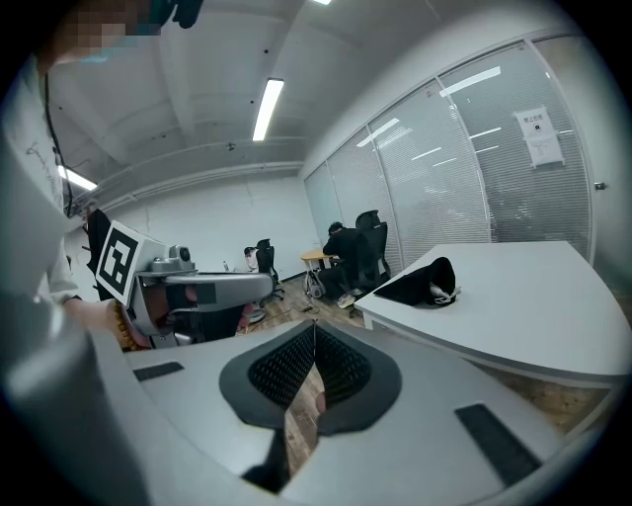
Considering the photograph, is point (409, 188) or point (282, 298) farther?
point (282, 298)

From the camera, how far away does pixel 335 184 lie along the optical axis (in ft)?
8.84

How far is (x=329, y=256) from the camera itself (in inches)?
75.08

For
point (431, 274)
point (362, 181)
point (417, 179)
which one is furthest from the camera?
point (362, 181)

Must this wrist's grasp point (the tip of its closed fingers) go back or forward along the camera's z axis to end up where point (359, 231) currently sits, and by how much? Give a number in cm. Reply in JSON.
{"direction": "forward", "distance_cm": 127.6}

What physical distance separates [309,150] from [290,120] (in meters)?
0.79

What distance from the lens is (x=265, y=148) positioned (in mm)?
3133

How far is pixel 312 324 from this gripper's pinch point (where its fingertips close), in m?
0.006

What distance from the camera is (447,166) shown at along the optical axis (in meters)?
1.11

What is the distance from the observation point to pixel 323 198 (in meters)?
3.17

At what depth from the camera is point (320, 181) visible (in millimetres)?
3089

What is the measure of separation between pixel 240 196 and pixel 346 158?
2.49m

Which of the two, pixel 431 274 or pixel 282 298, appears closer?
pixel 431 274

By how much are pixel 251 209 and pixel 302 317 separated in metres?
2.71

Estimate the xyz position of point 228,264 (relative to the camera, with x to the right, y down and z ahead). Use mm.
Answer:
(-1994, 323, 3042)

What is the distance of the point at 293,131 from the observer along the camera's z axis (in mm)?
2947

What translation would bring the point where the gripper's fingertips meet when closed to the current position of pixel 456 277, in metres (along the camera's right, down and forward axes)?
(0.648, 0.074, 0.436)

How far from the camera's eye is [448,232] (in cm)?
131.1

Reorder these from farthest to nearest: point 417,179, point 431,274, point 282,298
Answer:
point 282,298 → point 417,179 → point 431,274

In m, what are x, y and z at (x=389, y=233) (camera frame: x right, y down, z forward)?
(1.007, -0.228, 1.993)

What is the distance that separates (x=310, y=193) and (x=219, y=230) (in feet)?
7.60

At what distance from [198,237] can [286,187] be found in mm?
2419

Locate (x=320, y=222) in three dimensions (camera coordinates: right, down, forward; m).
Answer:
(0.055, -0.653, 3.579)

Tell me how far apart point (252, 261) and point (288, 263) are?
1165 millimetres

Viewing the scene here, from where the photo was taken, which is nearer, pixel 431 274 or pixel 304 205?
pixel 431 274

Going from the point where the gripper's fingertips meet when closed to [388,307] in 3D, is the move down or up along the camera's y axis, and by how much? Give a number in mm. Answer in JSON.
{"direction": "down", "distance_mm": 169}

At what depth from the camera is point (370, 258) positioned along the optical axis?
149.1 cm
